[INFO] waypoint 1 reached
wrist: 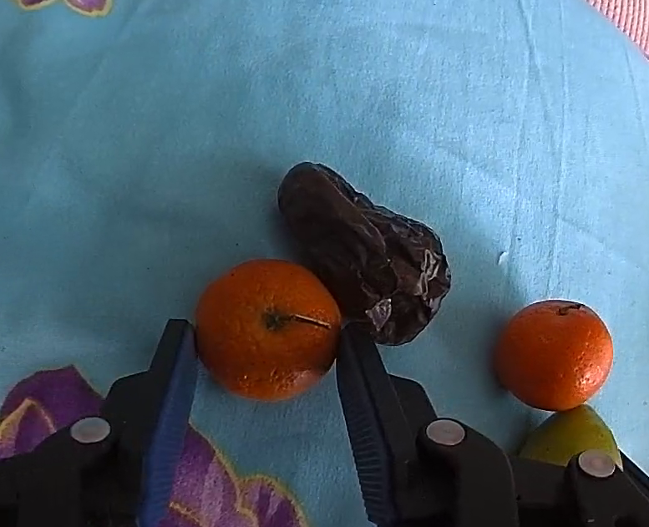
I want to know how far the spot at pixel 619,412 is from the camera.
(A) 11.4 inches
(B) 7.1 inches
B
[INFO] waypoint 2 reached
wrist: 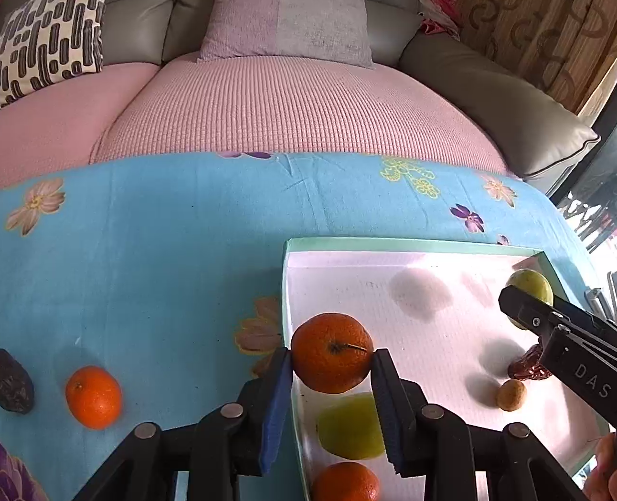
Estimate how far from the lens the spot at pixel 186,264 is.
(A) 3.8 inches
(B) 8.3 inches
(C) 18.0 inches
B
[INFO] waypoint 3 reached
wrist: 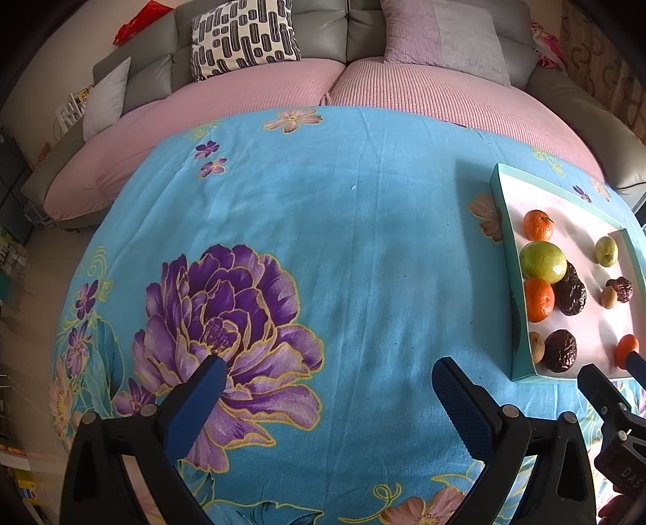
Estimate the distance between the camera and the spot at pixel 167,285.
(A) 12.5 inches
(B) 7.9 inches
B
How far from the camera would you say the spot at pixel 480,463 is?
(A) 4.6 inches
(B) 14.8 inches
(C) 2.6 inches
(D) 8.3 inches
A
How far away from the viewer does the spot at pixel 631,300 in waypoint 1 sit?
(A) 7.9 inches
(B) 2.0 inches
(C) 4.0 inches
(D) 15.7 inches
A
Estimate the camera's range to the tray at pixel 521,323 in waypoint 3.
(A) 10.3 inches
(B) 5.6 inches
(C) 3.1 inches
B
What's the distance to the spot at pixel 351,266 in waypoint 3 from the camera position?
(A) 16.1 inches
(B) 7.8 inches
B
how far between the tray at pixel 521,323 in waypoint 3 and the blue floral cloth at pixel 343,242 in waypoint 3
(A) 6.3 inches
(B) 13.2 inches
A
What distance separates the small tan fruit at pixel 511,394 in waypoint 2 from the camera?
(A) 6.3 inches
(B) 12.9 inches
A
